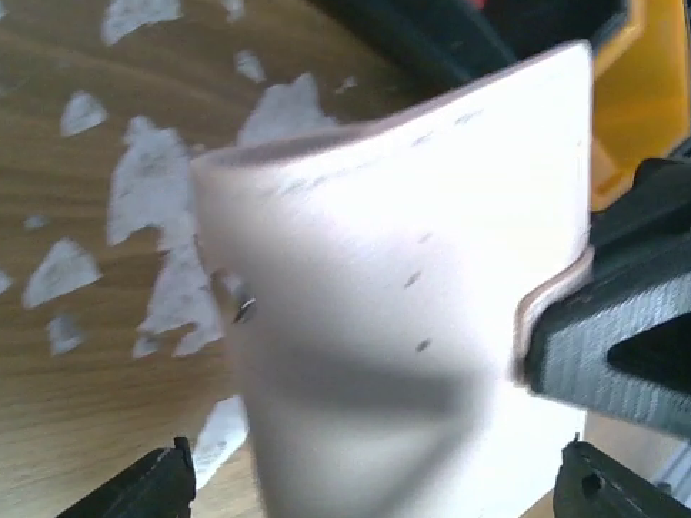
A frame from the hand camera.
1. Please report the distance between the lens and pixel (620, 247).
12.5 centimetres.
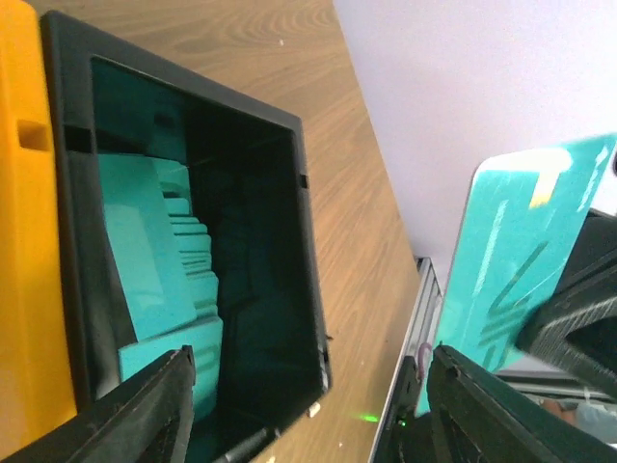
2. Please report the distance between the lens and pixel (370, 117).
55.4 centimetres.
